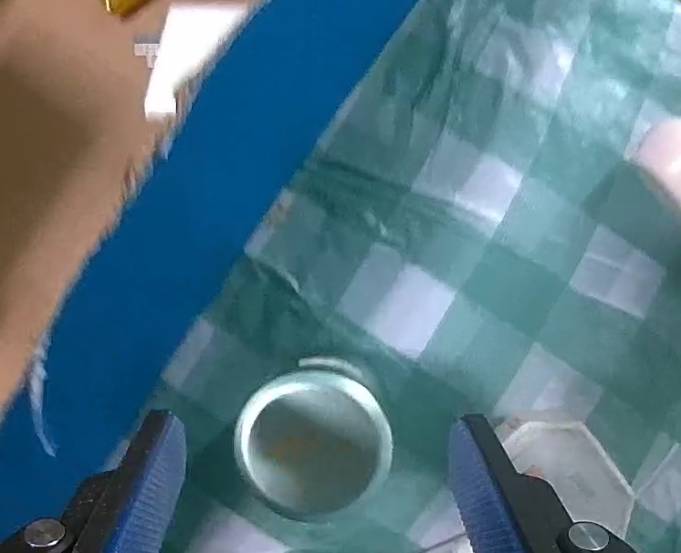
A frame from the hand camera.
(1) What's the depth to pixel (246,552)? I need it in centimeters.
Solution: 20.5 centimeters from the camera.
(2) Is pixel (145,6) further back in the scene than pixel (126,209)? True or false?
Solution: true
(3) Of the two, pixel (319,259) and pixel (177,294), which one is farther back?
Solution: Pixel (319,259) is the farther one.
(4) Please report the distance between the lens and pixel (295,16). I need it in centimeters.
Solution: The camera is 11.5 centimeters from pixel (295,16).
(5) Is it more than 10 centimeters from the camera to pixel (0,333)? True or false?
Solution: true
